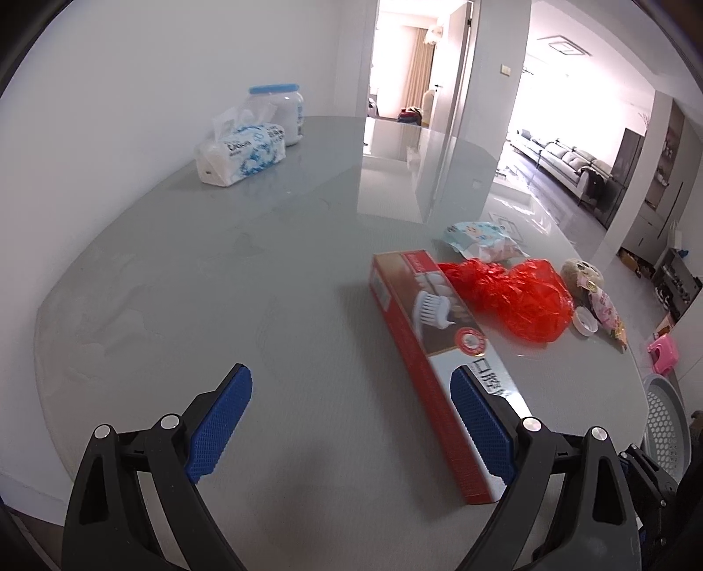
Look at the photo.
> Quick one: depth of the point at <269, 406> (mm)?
165 millimeters
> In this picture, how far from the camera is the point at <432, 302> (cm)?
19.6 centimeters
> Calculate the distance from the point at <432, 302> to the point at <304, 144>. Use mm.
557 millimeters
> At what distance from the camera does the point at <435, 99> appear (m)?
2.299 meters
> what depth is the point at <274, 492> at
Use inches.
4.9 inches
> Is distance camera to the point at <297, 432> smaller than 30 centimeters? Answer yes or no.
Yes
